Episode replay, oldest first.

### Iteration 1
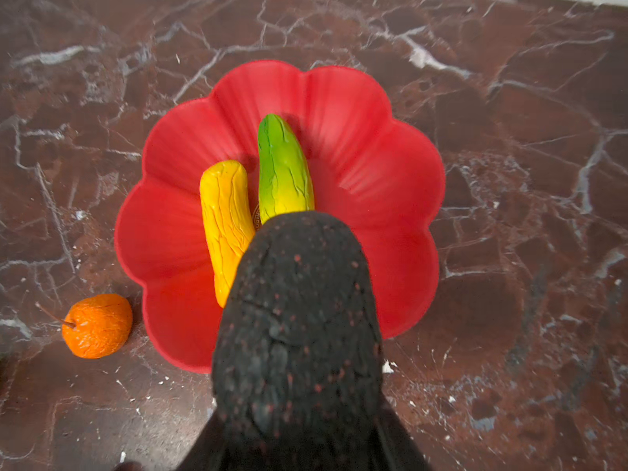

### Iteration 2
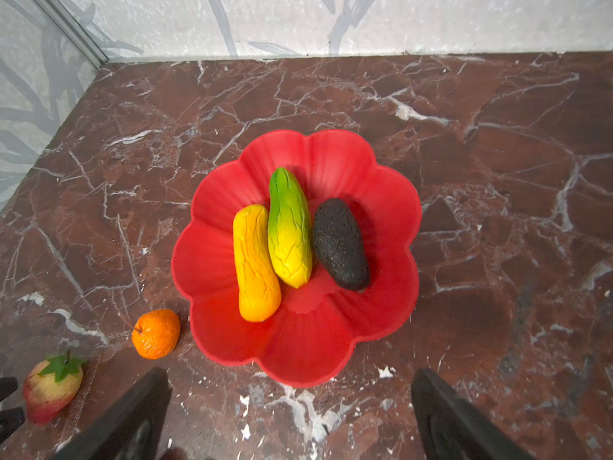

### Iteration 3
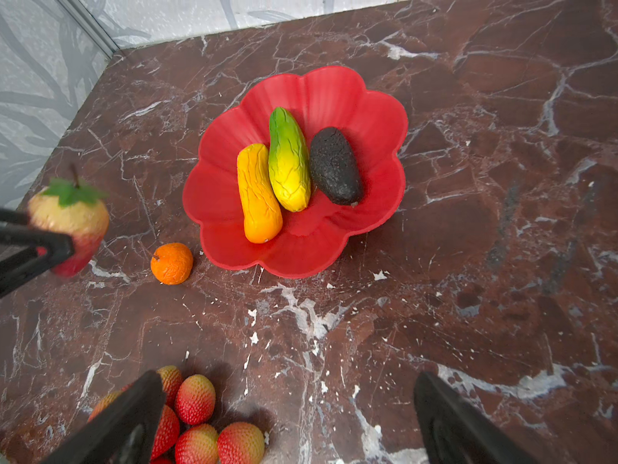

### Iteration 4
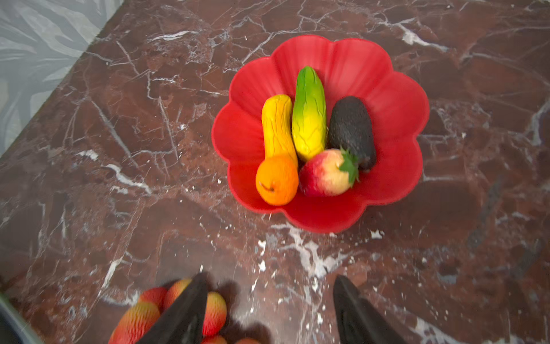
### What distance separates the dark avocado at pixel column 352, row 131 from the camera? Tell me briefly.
22.6 centimetres or so.

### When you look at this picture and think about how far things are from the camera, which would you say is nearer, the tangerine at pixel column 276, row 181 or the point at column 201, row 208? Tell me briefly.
The tangerine at pixel column 276, row 181, by the look of it.

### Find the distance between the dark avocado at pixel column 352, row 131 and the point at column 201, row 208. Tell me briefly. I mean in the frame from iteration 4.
Roughly 22.6 centimetres in a straight line.

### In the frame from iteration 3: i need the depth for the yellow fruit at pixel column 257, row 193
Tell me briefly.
The yellow fruit at pixel column 257, row 193 sits about 28.6 centimetres away.

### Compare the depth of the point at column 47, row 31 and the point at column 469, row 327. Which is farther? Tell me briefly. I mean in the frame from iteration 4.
The point at column 47, row 31 is farther.

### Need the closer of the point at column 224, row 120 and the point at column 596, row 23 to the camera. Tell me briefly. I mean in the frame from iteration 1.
That would be the point at column 224, row 120.

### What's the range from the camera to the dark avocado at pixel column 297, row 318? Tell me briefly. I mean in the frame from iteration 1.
Depth: 6.4 centimetres.

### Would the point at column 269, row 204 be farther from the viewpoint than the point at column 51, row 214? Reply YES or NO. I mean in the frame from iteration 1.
NO

